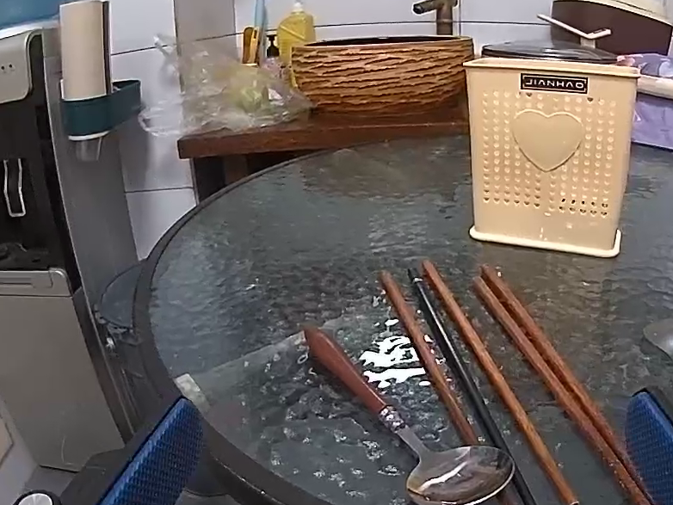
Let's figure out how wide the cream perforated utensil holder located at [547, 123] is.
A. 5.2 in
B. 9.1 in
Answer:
A.
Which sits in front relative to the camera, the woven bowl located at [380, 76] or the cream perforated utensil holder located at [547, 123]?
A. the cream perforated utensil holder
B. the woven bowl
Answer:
A.
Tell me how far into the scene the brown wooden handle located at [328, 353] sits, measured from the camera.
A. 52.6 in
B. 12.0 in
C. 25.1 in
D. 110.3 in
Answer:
B.
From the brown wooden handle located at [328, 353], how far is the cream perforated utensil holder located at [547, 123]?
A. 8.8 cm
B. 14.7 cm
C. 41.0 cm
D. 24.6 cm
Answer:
D.
